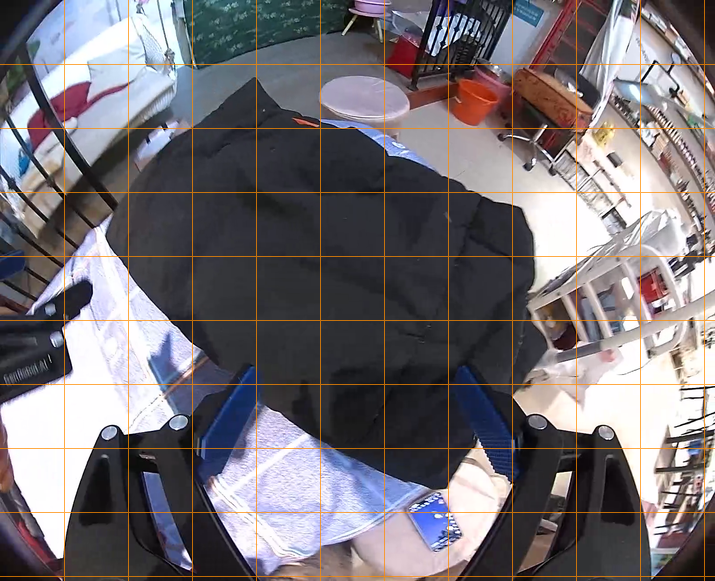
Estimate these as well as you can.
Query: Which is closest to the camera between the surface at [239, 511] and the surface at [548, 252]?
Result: The surface at [239, 511]
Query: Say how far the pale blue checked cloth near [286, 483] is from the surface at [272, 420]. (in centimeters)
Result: 9.2 centimetres
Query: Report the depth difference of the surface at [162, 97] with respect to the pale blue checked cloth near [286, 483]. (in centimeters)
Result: 49.9 centimetres
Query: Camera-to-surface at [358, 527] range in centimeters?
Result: 27.6 centimetres
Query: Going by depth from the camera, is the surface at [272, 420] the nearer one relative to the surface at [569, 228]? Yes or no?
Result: Yes
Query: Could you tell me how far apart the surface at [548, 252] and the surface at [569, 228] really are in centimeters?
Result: 43.3 centimetres
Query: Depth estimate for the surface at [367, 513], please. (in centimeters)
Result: 28.6 centimetres
